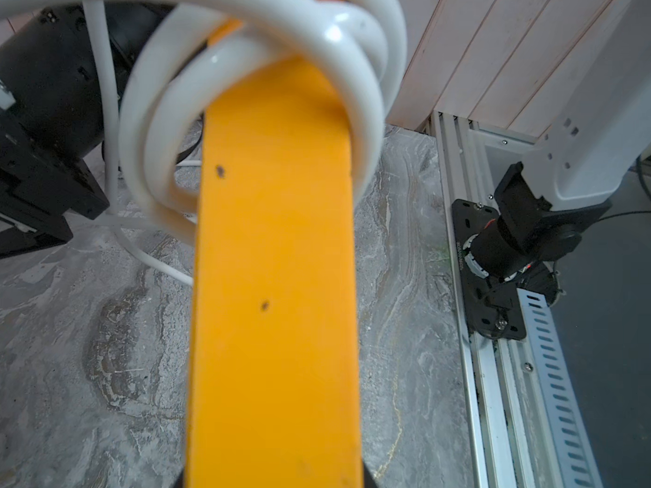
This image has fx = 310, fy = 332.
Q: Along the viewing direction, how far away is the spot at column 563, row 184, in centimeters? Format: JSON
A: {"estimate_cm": 31.7}
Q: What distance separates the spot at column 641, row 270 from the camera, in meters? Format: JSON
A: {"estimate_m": 0.551}
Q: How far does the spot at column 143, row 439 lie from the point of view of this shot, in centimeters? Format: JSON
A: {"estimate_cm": 24.8}
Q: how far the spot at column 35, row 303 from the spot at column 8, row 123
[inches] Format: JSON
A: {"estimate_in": 10.1}
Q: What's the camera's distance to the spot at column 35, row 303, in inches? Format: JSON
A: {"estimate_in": 10.8}
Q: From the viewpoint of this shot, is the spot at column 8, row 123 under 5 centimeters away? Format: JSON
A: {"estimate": false}
